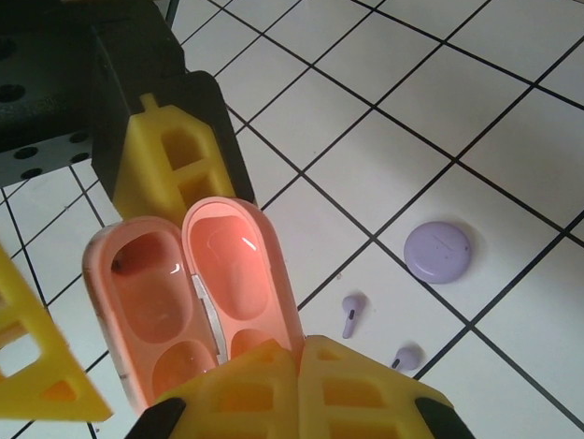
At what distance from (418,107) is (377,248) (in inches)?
5.85

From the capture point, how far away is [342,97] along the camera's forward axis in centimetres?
39.0

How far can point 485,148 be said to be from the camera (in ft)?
1.047

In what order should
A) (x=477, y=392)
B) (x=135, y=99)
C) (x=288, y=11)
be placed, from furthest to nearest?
(x=288, y=11), (x=477, y=392), (x=135, y=99)

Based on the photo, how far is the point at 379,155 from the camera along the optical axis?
348 mm

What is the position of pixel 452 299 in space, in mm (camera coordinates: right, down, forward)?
(122, 61, 279)

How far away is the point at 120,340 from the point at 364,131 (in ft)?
1.068

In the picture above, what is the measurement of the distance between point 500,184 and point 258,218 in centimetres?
28.7

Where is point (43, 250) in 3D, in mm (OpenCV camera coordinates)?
(-299, 37, 438)

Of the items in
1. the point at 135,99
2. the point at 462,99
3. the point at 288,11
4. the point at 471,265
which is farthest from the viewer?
the point at 288,11

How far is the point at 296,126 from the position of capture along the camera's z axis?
39.4 cm

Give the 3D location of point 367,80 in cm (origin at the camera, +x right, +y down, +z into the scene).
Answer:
(8.0, -14.6, 38.9)

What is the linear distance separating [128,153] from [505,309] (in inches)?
10.78

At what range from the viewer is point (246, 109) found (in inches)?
16.79

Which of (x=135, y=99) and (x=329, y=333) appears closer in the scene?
(x=135, y=99)

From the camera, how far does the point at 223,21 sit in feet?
1.672

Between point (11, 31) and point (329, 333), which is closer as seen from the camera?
point (11, 31)

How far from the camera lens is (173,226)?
8.9 centimetres

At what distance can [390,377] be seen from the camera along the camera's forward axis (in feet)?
0.227

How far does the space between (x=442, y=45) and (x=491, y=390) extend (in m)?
0.322

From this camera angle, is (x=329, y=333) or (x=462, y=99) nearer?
(x=329, y=333)

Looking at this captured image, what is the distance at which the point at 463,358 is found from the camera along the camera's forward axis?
26.1 cm

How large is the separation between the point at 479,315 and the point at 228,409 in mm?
252
